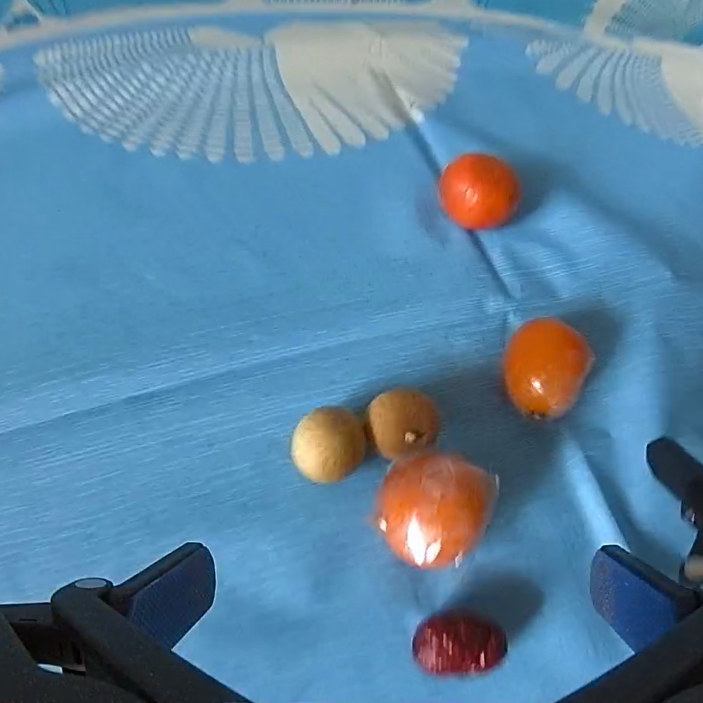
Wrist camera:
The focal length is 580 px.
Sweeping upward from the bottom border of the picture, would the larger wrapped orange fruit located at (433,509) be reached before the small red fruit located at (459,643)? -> No
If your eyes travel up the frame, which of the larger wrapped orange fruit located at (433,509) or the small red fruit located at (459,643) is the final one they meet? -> The larger wrapped orange fruit
